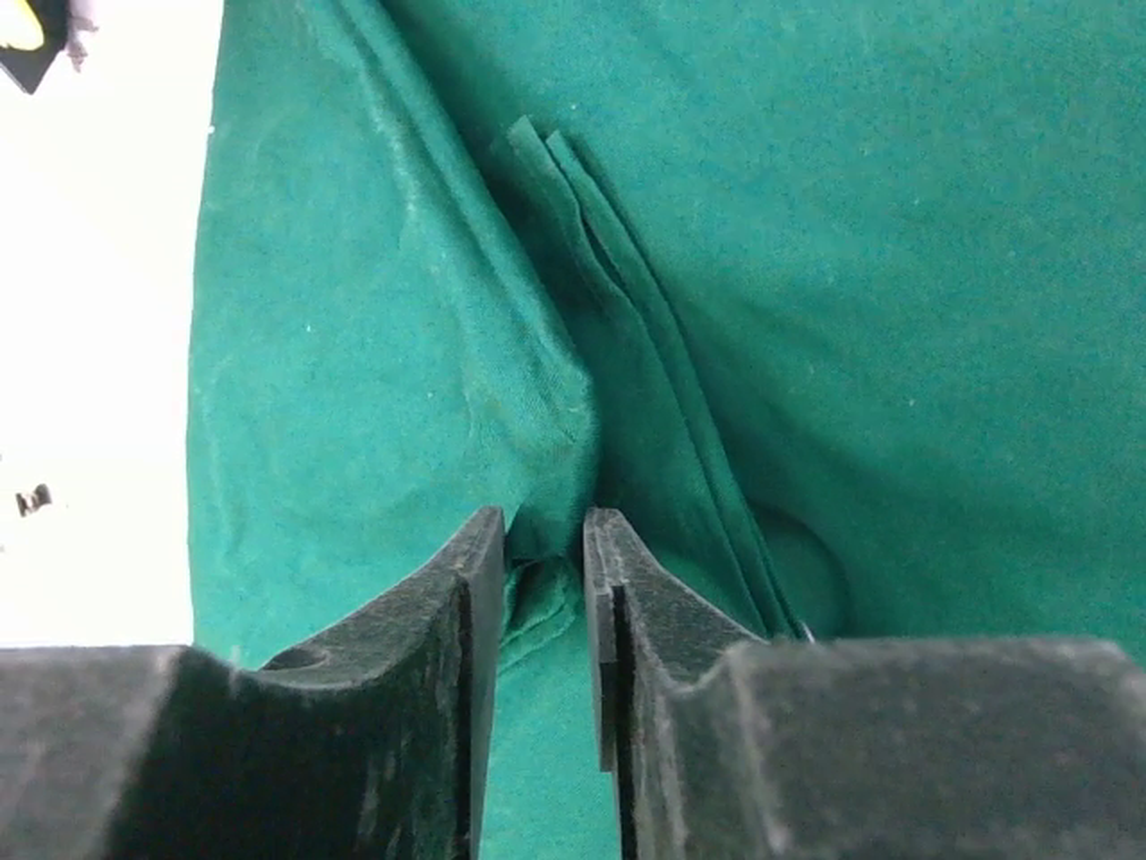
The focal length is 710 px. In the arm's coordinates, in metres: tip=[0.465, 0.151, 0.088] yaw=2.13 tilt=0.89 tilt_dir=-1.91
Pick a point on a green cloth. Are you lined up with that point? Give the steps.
Green cloth: pixel (774, 278)
Spot straight below the gripper: (634, 480)
Error right in the picture ≈ 0.024 m
Error up in the picture ≈ 0.050 m
Picture right, in the arm's axes = (cos(yaw), sin(yaw)) = (cos(2.13), sin(2.13)) = (-0.531, 0.848)
Picture up, in the arm's axes = (-sin(yaw), cos(yaw)) = (-0.848, -0.531)
Move = error right · picture right + error up · picture up = 0.024 · (-0.531, 0.848) + 0.050 · (-0.848, -0.531) = (-0.055, -0.006) m
New position = tip + move = (0.465, 0.151) + (-0.055, -0.006) = (0.410, 0.145) m
Distance to move = √((-0.055)² + (-0.006)²) = 0.055 m
Lined up (within 0.02 m)? 0.055 ≥ 0.02, so no
